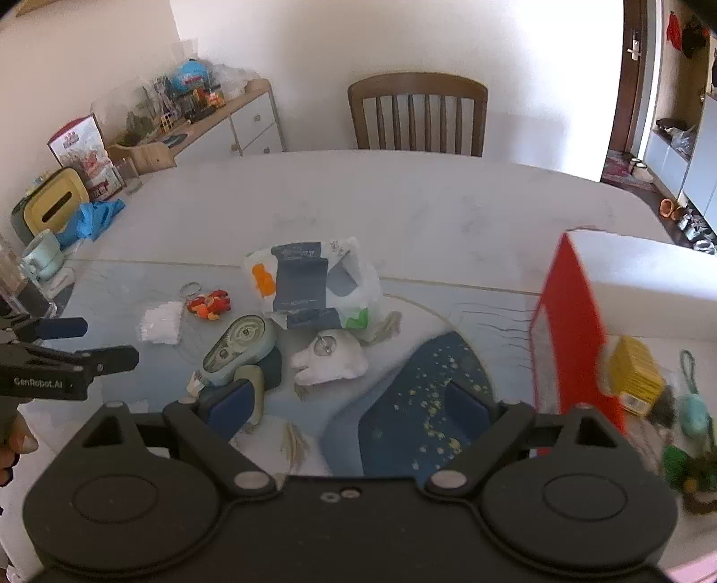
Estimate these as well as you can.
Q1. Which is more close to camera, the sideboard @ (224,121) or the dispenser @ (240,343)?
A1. The dispenser is in front.

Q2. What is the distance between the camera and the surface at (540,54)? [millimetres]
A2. Close to 722 mm.

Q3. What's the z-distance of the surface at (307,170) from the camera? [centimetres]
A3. 51.1 cm.

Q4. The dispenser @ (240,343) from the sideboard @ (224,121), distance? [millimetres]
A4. ~860 mm

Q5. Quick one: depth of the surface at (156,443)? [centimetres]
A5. Approximately 7.7 cm.

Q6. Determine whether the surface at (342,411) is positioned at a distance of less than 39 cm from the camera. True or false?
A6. True

